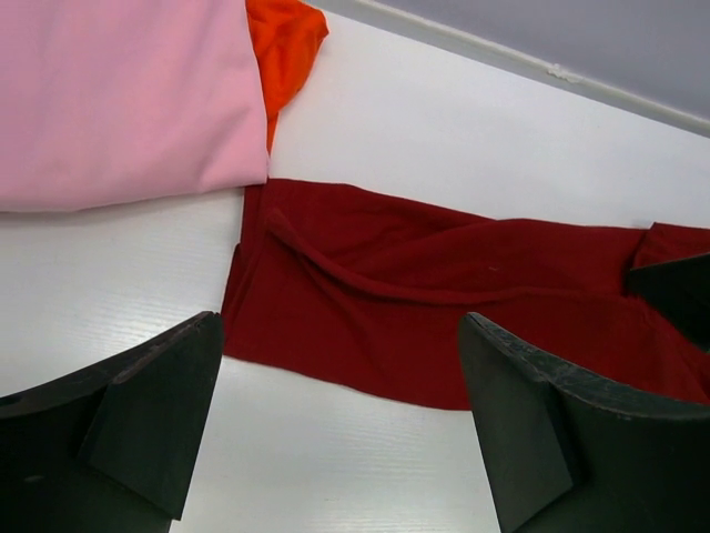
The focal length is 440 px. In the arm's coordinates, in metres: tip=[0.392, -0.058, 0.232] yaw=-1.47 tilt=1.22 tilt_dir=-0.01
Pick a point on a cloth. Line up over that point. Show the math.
Cloth: at (353, 283)
Spot straight below the gripper: (275, 373)
Gap right in the picture ≈ 0.059 m
Gap up in the picture ≈ 0.073 m
Picture right, in the arm's axes = (cos(yaw), sin(yaw)) = (cos(-1.47), sin(-1.47)) = (0.101, -0.995)
Picture up, in the arm's axes = (-sin(yaw), cos(yaw)) = (0.995, 0.101)
Move = gap right × picture right + gap up × picture up = 0.059 × (0.101, -0.995) + 0.073 × (0.995, 0.101) = (0.079, -0.051) m
New position = tip + move = (0.392, -0.058) + (0.079, -0.051) = (0.471, -0.109) m
Distance to move = √(0.079² + (-0.051)²) = 0.094 m
Lined up already (within 0.02 m)? 0.094 ≥ 0.02, so no
